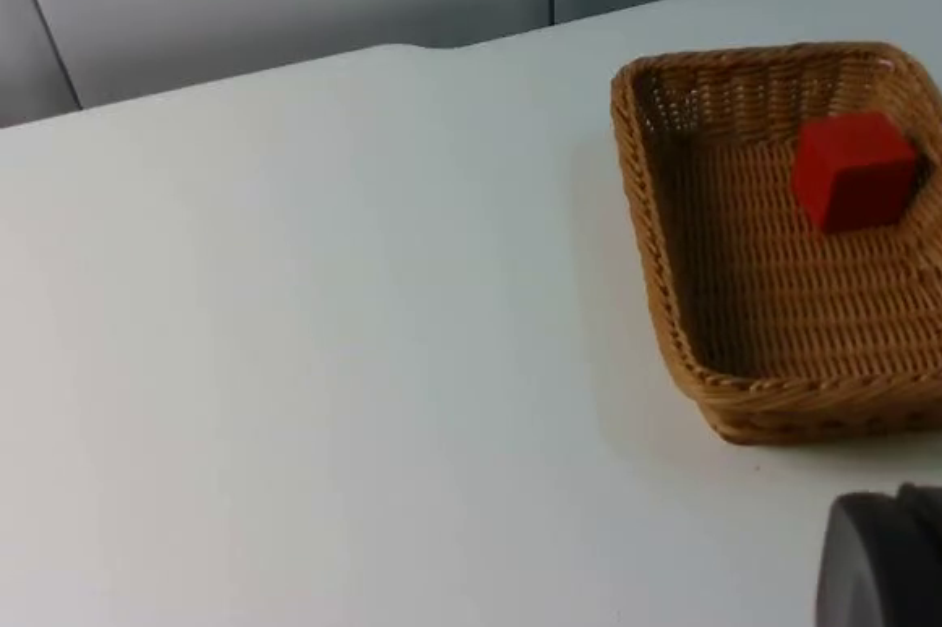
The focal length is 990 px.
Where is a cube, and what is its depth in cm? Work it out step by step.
Location: (855, 169)
Endpoints: (793, 179), (918, 162)
Span in the image = √((918 - 793)² + (179 - 162)²) = 126 px
Real span ≈ 7.6 cm
Distance from the camera = focal length · real span / span in the image = 990 · 7.6 / 126 = 59.7 cm
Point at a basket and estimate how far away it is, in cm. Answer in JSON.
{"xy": [819, 235], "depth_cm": 61.5}
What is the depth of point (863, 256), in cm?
59.9
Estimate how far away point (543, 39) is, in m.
0.808
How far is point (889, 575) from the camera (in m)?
0.097
